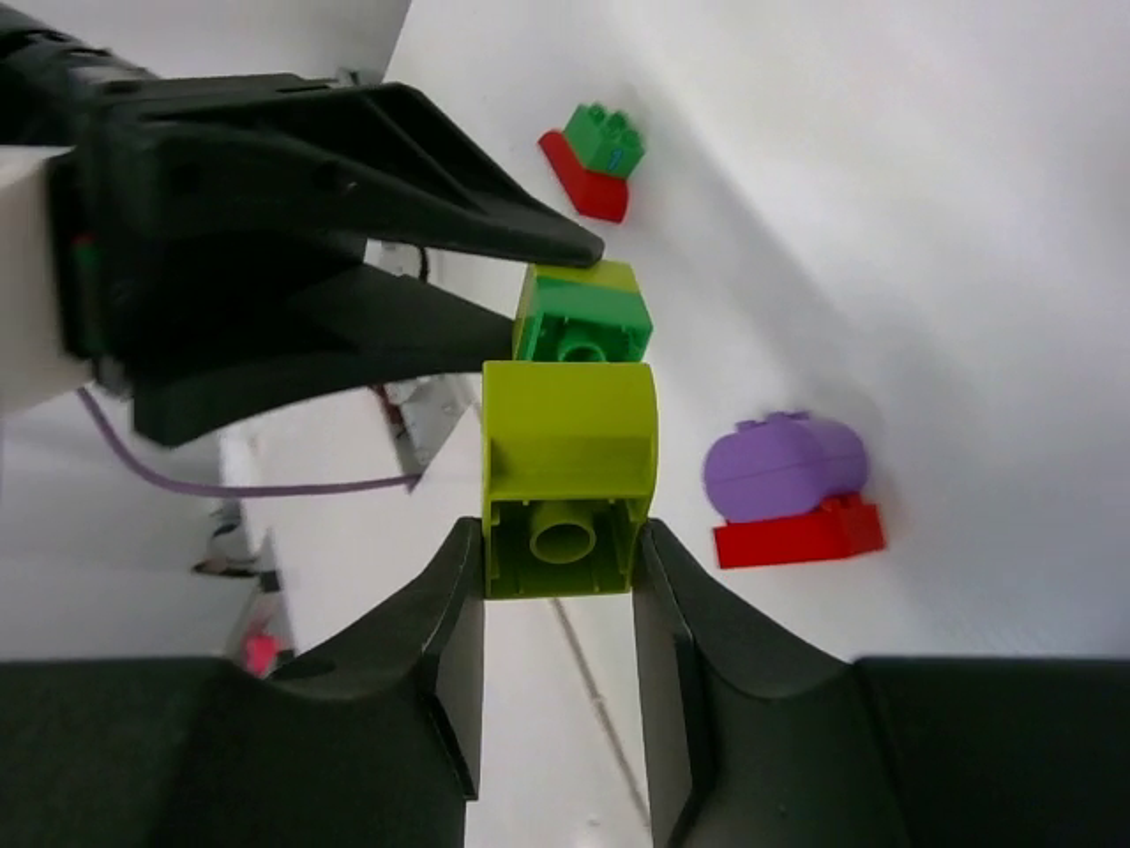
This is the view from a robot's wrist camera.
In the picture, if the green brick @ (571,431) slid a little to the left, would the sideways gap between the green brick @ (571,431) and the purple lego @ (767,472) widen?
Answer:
Yes
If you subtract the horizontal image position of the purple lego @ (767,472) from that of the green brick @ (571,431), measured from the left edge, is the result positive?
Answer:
No
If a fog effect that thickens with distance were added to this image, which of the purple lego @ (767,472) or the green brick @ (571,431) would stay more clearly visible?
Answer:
The green brick
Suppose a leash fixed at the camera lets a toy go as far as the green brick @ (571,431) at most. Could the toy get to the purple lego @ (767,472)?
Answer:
No
